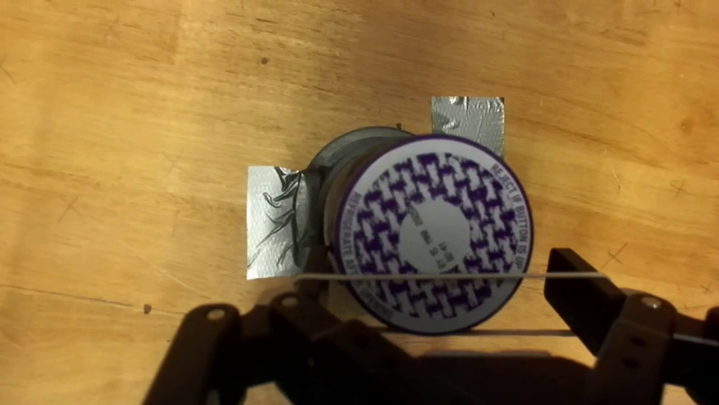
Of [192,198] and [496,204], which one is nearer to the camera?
[496,204]

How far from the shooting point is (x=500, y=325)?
0.27 metres

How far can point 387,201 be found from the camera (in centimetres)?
12.5

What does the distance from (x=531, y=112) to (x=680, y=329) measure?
0.606 feet

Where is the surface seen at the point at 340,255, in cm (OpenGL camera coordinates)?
(-0.6, -1.5, -12.4)

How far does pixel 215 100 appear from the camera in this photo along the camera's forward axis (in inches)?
9.84

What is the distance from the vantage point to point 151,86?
246 millimetres

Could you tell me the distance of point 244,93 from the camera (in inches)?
9.90

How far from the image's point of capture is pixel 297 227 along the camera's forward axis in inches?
10.13

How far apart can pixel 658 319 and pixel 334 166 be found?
6.76 inches

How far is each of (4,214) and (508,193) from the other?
278mm

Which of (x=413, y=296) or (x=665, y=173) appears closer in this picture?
(x=413, y=296)

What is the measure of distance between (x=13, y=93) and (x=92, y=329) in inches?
5.74

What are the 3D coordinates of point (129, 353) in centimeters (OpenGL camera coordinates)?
(-14.2, -9.1, -25.2)

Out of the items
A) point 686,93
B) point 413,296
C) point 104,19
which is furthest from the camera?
point 686,93

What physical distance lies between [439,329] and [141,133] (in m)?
0.21

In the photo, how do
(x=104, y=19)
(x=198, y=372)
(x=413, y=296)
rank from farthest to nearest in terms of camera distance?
(x=104, y=19), (x=413, y=296), (x=198, y=372)

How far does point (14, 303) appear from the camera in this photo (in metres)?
0.24

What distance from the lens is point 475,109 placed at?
0.869ft

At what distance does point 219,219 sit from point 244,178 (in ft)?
0.10

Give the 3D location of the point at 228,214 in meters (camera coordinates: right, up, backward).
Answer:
(-0.082, -0.006, -0.253)

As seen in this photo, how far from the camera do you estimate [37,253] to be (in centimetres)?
24.3

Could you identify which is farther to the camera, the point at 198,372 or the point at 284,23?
the point at 284,23
